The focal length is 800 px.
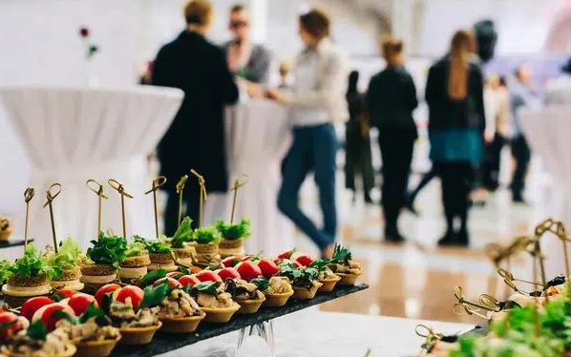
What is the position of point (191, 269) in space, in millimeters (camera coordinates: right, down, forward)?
(-269, 260, 2294)

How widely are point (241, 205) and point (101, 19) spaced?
2109 millimetres

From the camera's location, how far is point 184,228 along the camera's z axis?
8.20 feet

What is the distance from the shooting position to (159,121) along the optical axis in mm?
3379

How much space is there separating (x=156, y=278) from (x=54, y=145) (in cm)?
134

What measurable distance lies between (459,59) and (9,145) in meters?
3.39

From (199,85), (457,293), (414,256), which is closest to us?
(457,293)

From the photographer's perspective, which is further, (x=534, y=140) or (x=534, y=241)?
(x=534, y=140)

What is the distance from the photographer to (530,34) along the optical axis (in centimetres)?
1541

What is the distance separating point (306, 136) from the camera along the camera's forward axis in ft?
13.6

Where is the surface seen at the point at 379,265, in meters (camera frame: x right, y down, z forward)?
(0.52, 0.49, 4.58)

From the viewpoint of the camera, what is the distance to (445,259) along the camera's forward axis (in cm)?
486

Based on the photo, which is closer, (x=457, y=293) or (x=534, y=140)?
(x=457, y=293)

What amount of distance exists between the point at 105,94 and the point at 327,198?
1491mm

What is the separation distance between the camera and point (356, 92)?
5643 mm

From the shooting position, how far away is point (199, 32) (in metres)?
3.73

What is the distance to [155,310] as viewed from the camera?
178 centimetres

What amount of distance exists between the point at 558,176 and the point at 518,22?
12544mm

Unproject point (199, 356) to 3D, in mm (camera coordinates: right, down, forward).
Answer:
(-275, 564, 2555)

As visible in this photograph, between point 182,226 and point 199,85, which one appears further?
point 199,85

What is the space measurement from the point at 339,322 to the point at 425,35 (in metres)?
14.1

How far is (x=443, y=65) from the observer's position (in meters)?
5.31

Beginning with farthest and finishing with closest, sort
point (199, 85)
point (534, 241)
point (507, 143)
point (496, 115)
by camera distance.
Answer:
1. point (507, 143)
2. point (496, 115)
3. point (199, 85)
4. point (534, 241)
